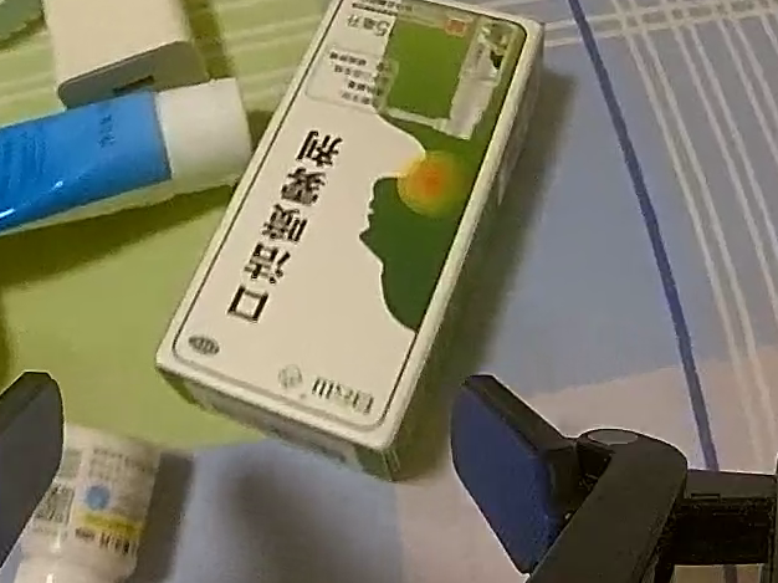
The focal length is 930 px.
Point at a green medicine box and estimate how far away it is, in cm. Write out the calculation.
Position in the image: (361, 216)
Endpoints: (244, 169), (469, 254)
Span in pixels = √((469 − 244)² + (254 − 169)²) = 241 px
True span ≈ 5.7 cm
Distance = focal length × true span / span in pixels = 930 × 5.7 / 241 = 22.0 cm
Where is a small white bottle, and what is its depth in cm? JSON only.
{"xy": [85, 523], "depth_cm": 19.4}
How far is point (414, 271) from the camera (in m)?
0.204
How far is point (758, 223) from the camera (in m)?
0.222
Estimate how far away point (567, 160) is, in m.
0.243
